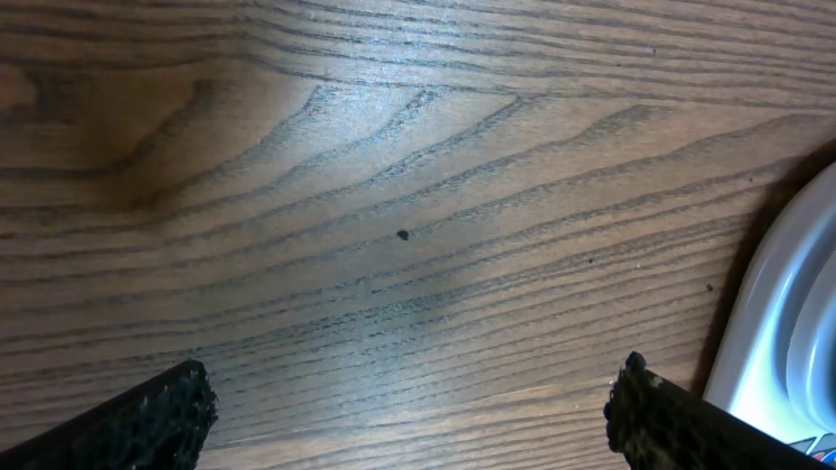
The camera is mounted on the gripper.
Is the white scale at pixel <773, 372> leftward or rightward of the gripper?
Right, as far as I can tell.
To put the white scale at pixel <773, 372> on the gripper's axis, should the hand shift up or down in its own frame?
Shift down.
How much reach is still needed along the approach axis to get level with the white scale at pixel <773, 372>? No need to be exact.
Roughly 8cm.
